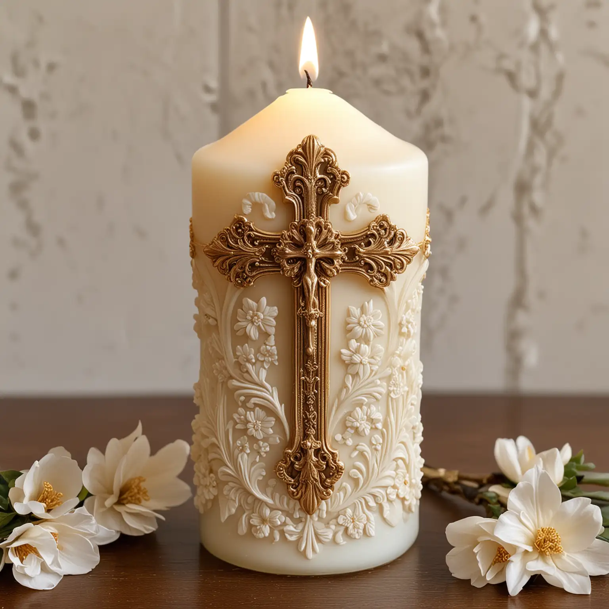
The white flower seen at x=134, y=482 is approximately 3 cm in width.
Side to side, the width of the candle seen at x=310, y=337 is about 7 cm.
The overall length of the candle seen at x=310, y=337 works out to 17 cm.
The estimated length of the ornate crucifix is 12 cm.
